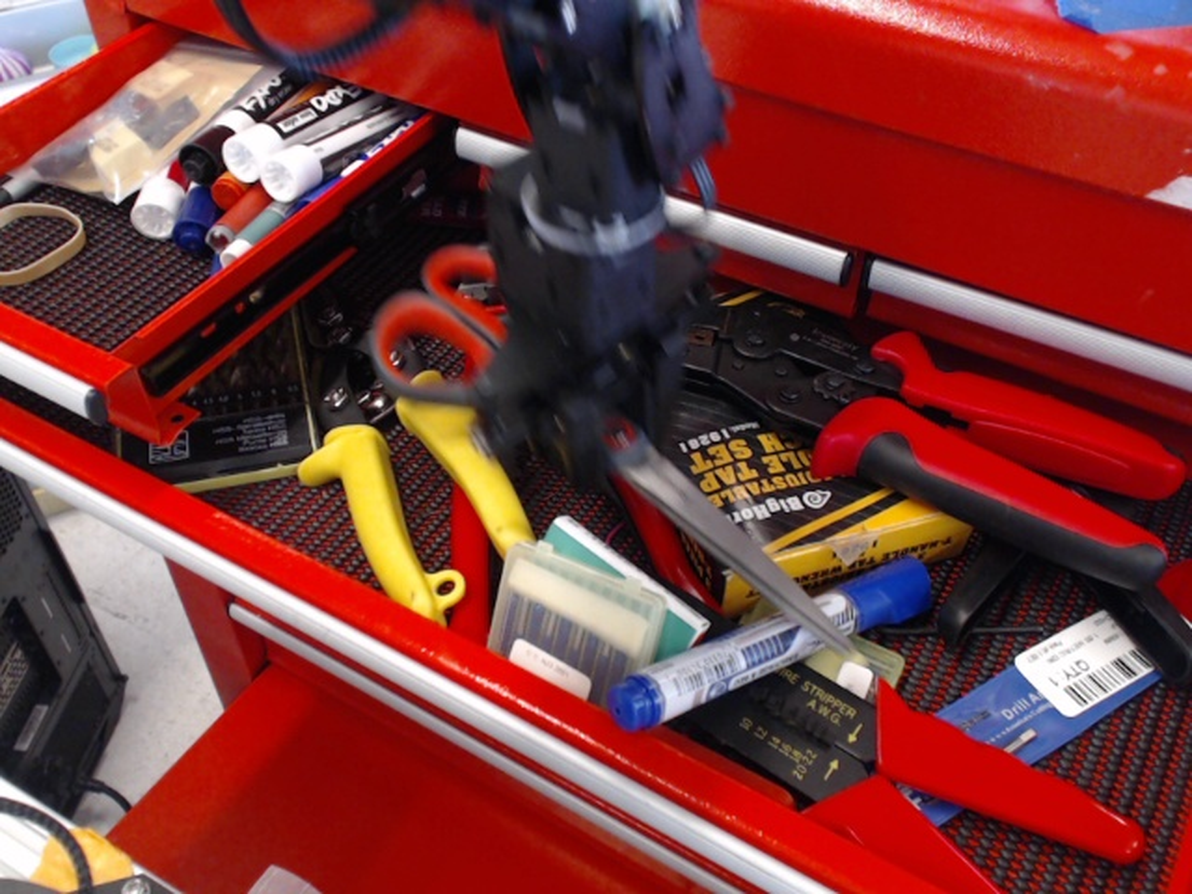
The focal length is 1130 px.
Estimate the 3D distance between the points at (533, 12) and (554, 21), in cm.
0.6
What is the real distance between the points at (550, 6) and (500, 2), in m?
0.013
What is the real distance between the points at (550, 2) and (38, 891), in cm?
22.4
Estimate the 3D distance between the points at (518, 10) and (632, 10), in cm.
2.9
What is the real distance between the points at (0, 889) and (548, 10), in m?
0.227
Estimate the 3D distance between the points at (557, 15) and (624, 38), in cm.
3.3
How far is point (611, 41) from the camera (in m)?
0.249
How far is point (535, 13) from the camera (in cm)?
22.5
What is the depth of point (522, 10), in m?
0.228
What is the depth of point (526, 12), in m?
0.229
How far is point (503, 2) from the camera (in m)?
0.225
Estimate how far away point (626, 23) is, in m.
0.249
